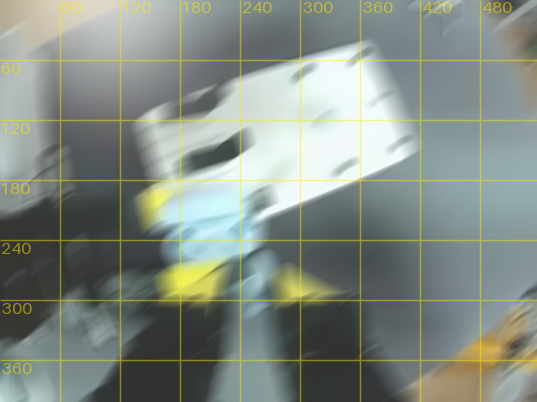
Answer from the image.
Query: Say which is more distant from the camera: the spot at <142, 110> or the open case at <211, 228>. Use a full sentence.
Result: Measured from the camera, the farther of the spot at <142, 110> and the open case at <211, 228> is the spot at <142, 110>.
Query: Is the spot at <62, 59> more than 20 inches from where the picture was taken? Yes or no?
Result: no
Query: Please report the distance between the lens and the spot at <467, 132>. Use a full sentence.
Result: The spot at <467, 132> is at a depth of 13.6 inches.
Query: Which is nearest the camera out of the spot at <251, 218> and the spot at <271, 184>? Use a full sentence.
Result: From the camera's viewpoint, the closer of the spot at <251, 218> and the spot at <271, 184> is the spot at <251, 218>.
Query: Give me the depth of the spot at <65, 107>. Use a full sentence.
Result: The spot at <65, 107> is at a depth of 11.7 inches.
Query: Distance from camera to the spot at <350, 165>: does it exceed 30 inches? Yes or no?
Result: no
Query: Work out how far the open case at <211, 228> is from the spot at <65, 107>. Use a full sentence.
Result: The real-world distance between the open case at <211, 228> and the spot at <65, 107> is approximately 12.3 inches.
